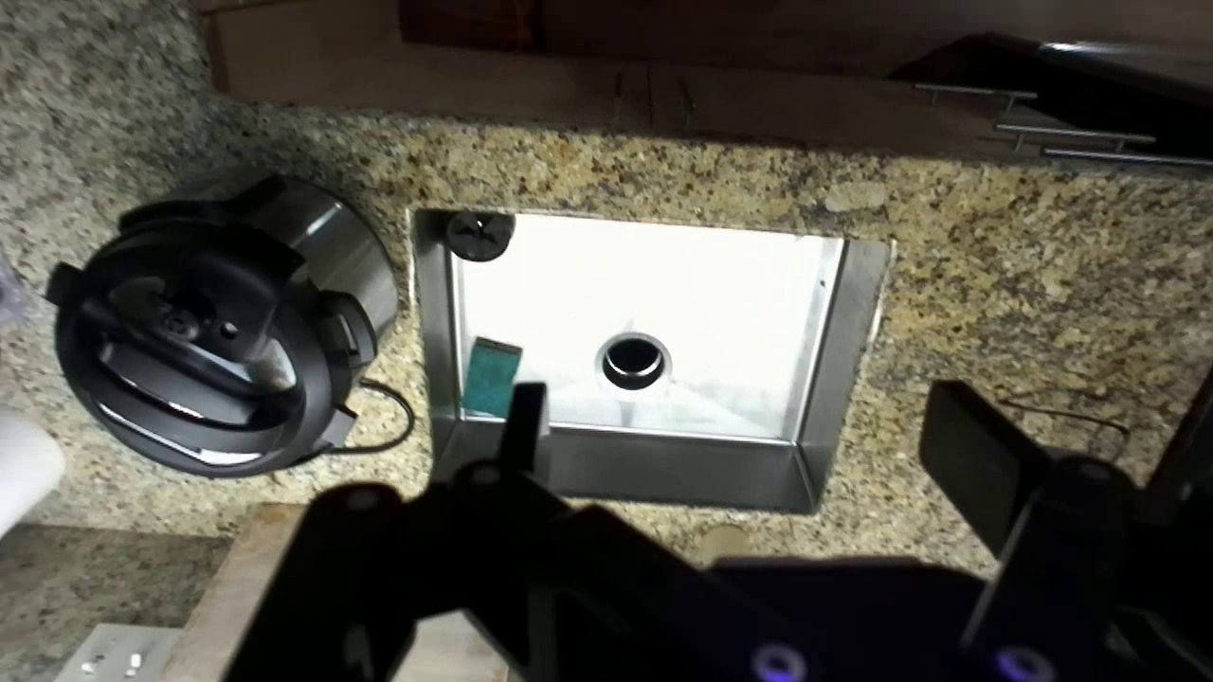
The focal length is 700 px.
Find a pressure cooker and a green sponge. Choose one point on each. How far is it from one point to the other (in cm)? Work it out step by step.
Pressure cooker: pixel (225, 318), depth ~ 51.2 cm
Green sponge: pixel (495, 361), depth ~ 96.0 cm
Difference across the image ~ 13.1 cm
Depth difference = 96.0 - 51.2 = 44.8 cm
Straight-line distance = sqrt(difference across the image**2 + depth difference**2) = sqrt(13.1**2 + 44.8**2) = 46.7 cm
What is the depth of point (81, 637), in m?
0.84
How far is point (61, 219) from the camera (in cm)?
70.3
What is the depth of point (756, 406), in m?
1.02
